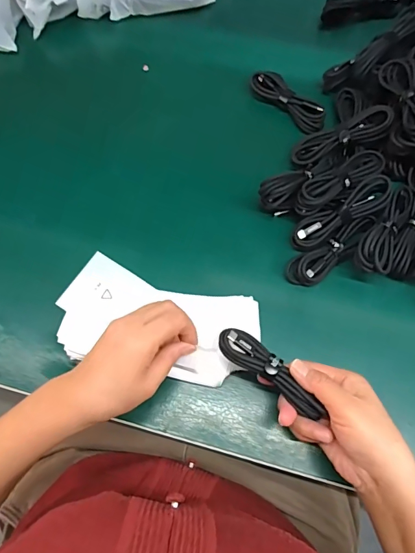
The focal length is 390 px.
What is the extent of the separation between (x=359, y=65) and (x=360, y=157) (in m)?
0.121

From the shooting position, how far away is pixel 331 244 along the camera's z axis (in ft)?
1.405

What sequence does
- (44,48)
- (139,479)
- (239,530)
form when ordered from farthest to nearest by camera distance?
1. (44,48)
2. (139,479)
3. (239,530)

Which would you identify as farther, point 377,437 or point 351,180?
point 351,180

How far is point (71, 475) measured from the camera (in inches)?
15.44

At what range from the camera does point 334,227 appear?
427 mm

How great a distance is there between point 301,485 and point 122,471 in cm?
20.4

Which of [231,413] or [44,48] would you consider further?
[44,48]

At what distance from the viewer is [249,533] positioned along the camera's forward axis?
23.5cm

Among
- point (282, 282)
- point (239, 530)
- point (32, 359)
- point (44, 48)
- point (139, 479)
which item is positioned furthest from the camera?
point (44, 48)

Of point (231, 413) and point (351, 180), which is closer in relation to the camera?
point (231, 413)

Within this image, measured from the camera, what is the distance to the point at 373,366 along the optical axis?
0.427m

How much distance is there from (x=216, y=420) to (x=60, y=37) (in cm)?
55.9

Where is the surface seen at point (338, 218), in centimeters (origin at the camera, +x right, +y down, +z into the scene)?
(13.8, -6.0, 42.4)

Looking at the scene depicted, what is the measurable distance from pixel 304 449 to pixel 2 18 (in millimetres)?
648

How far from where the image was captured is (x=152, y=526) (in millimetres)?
228

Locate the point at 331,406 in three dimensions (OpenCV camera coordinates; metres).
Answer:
(0.099, 0.105, 0.310)

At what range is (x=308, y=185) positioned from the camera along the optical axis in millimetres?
422

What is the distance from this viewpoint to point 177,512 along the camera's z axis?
0.240 m

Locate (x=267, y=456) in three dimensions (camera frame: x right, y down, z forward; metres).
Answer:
(0.057, 0.171, 0.364)

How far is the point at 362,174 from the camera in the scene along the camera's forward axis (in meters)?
0.429

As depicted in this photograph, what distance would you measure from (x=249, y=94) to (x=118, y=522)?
1.631 feet

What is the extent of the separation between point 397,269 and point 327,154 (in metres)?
0.158
